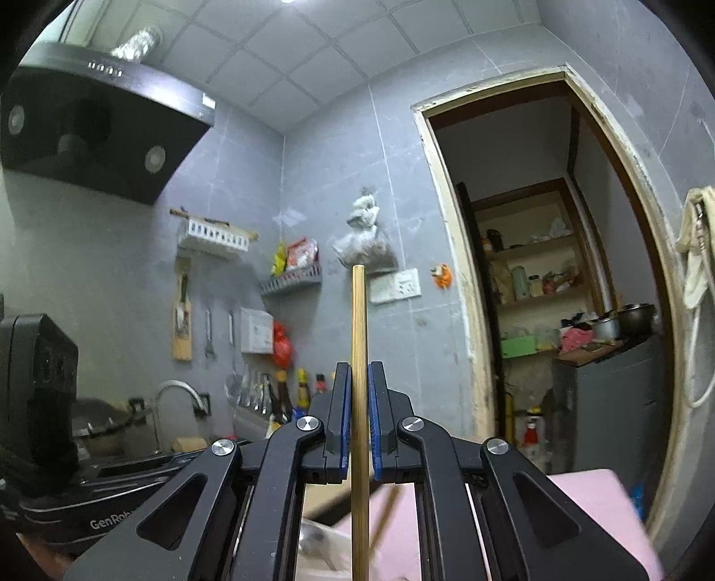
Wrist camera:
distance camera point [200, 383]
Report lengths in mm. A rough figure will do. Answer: 785 mm
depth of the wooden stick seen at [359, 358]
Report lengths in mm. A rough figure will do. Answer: 119 mm
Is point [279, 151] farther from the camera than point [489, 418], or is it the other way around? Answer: point [279, 151]
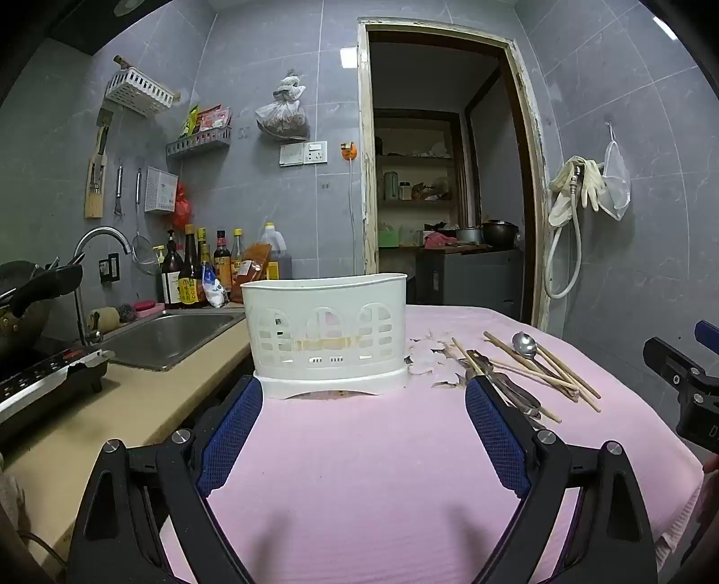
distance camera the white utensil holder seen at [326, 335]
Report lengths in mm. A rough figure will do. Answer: 280 mm
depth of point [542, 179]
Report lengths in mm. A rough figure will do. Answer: 861 mm
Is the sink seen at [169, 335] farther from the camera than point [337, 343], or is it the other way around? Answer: the sink seen at [169, 335]
